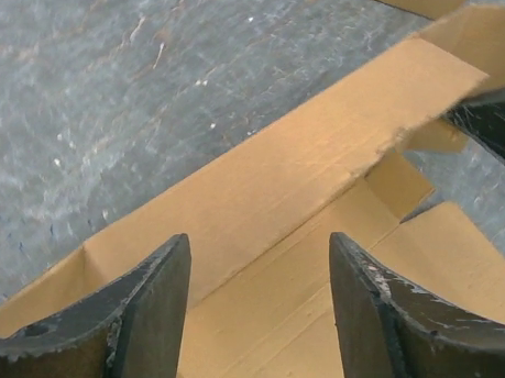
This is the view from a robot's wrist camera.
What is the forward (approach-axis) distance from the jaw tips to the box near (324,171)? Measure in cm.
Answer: Approx. 6.8 cm.
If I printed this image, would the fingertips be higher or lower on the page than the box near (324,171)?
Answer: Lower.
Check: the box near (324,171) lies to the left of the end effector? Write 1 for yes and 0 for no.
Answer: 0
